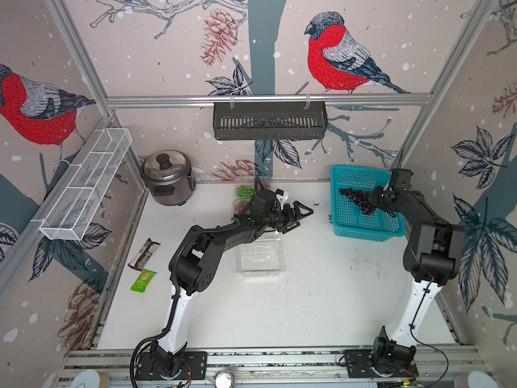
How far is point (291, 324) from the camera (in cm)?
83.6
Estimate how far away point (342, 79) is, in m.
0.919
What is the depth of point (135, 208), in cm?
121.0
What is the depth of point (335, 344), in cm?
79.1
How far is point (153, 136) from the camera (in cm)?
109.7
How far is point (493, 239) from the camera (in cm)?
69.1
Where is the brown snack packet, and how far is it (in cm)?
(143, 255), 97.2 cm
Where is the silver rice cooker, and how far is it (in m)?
(169, 176), 1.014 m
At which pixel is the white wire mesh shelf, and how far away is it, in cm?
(106, 151), 91.2 cm
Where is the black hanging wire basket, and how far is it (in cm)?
(233, 121), 95.7 cm
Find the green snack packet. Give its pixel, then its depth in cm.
(140, 284), 90.6 cm
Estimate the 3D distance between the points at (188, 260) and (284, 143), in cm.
73.7
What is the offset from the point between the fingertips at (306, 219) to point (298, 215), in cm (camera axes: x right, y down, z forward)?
-4.6, -1.8, -9.5
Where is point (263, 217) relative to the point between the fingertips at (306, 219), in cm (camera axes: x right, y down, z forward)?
-15.9, -1.2, -12.4
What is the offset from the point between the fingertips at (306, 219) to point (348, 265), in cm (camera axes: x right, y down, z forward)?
16.5, 17.7, 2.8
